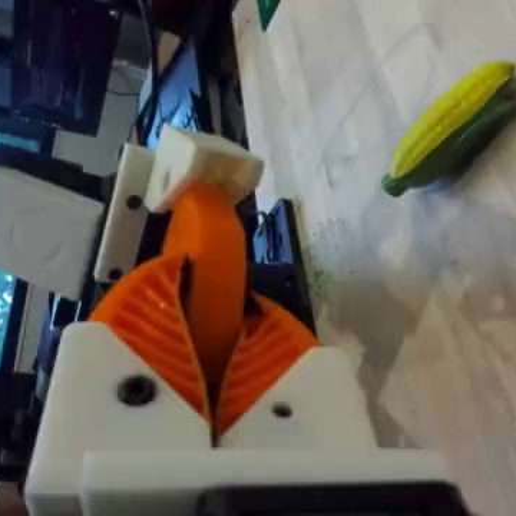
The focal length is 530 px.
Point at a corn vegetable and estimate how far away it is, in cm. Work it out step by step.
Position in the image: (456, 122)
Opposite edges: (428, 108), (478, 154)
Apparent size = sqrt((478 - 428)^2 + (154 - 108)^2) = 68 px
Actual size: about 3.9 cm
Distance = focal length * actual size / apparent size = 530 * 3.9 / 68 = 30.4 cm
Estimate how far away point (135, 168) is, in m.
0.235
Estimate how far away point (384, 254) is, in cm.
35.9
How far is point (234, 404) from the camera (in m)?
0.164
